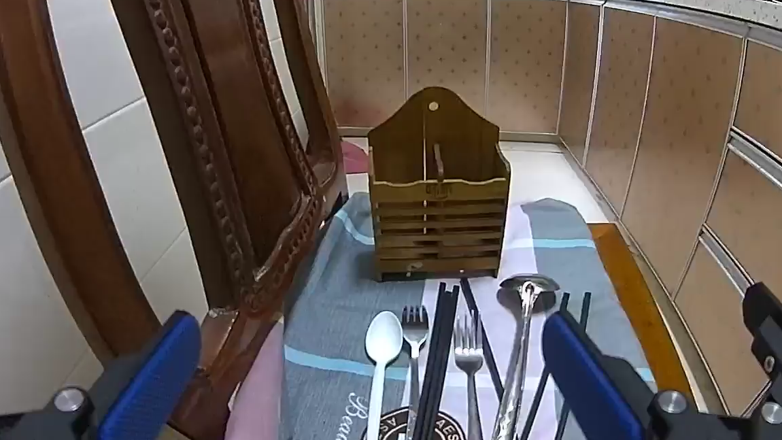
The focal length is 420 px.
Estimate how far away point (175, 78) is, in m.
0.251
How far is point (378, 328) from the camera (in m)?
0.391
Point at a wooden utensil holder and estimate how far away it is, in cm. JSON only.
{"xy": [438, 204], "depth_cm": 41.8}
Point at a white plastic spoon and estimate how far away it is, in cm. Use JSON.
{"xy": [380, 374], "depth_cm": 34.8}
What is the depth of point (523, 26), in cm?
173.3
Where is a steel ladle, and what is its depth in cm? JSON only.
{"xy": [519, 360], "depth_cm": 34.5}
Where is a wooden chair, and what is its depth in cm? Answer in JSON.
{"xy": [207, 47], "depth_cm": 28.8}
